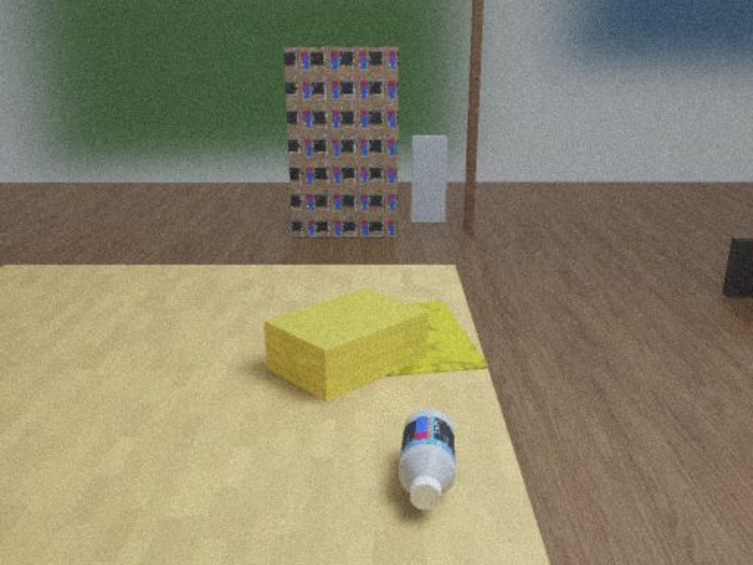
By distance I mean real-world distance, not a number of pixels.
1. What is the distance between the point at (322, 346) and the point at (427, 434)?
9 inches
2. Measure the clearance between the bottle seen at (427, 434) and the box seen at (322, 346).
6 inches
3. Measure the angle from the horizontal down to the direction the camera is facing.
20 deg
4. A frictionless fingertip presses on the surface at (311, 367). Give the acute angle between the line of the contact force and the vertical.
90 deg
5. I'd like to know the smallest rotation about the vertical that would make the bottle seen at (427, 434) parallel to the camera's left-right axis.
84 deg
